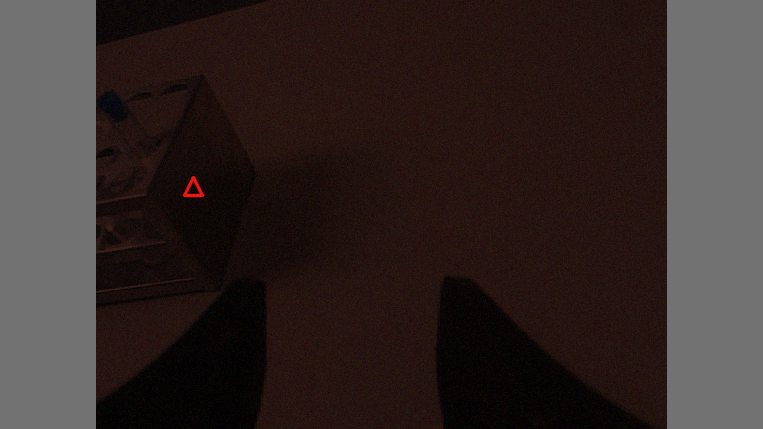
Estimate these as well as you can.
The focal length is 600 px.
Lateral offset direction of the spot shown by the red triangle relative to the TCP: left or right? Left
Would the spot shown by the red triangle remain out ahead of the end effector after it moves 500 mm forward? Nope
